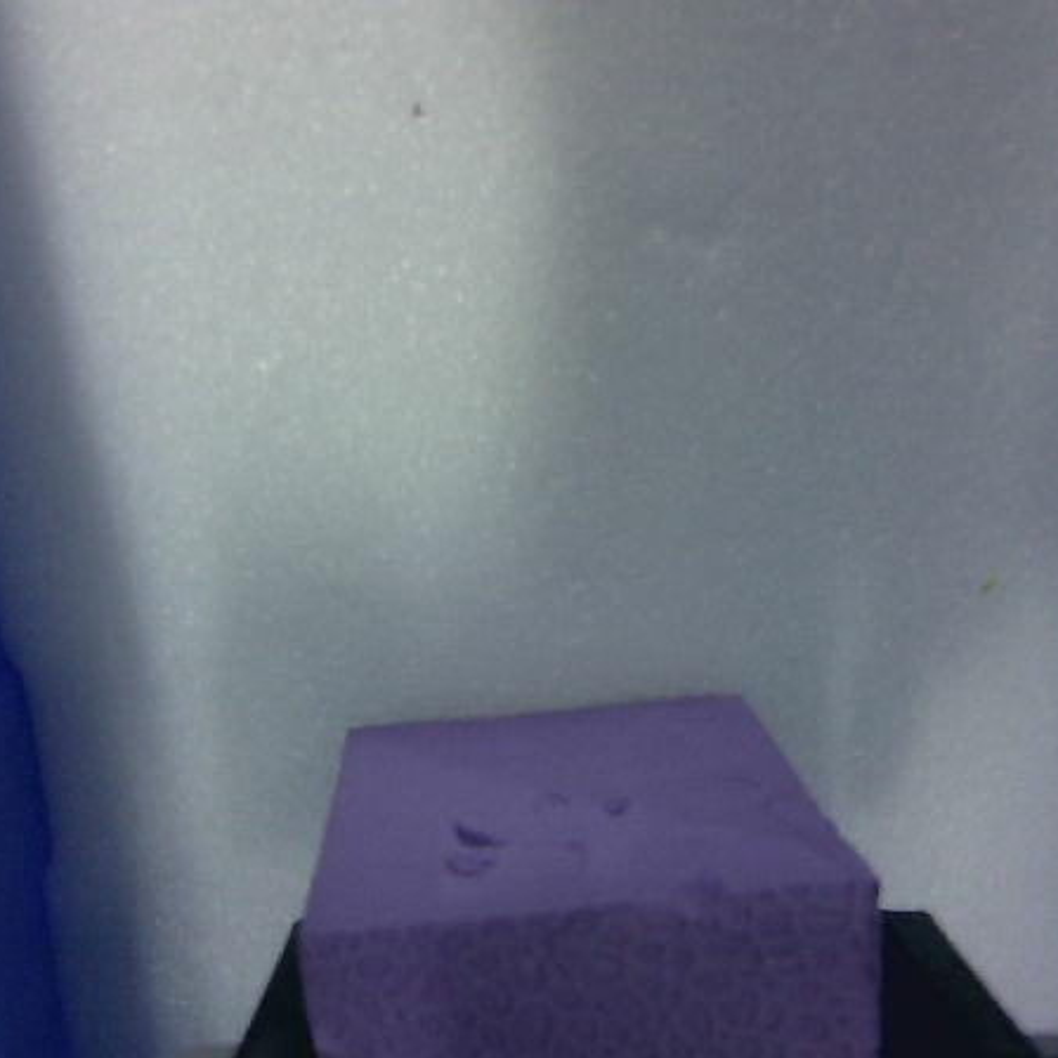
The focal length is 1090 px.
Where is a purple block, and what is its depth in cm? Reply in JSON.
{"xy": [589, 910], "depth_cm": 12.0}
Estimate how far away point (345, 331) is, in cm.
15.7
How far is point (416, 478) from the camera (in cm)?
16.4
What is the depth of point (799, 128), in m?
0.152
